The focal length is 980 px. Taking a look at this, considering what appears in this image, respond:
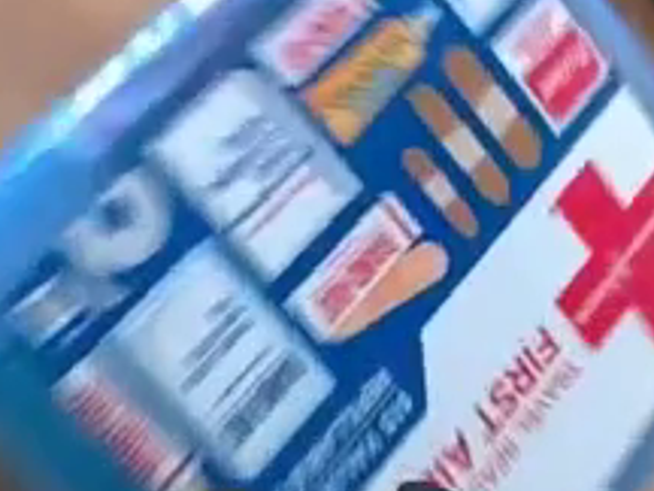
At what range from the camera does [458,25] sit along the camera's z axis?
199mm

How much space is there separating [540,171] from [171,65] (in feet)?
0.257

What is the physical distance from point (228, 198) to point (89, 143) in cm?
2.5

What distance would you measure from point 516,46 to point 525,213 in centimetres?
3.4

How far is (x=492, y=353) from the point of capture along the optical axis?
0.190 metres

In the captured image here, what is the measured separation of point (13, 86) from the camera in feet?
0.659

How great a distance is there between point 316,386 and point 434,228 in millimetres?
39

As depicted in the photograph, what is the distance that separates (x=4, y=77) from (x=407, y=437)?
0.355 ft

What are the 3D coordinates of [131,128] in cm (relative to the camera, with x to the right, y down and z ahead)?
(-3.3, -1.9, 16.4)

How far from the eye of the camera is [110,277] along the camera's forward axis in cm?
15.7

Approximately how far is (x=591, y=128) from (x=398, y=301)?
61 millimetres

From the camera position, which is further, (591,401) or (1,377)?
(591,401)

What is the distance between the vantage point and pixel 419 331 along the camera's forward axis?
183 mm

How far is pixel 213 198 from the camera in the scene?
0.168 meters

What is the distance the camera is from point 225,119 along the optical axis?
17.2 cm

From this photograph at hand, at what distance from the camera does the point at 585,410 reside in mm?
199

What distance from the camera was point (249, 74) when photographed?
17.6 cm

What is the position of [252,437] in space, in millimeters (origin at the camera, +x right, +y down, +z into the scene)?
(-13, 32, 163)

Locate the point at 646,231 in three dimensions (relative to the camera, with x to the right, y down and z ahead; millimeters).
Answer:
(67, -2, 214)

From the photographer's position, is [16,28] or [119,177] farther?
[16,28]
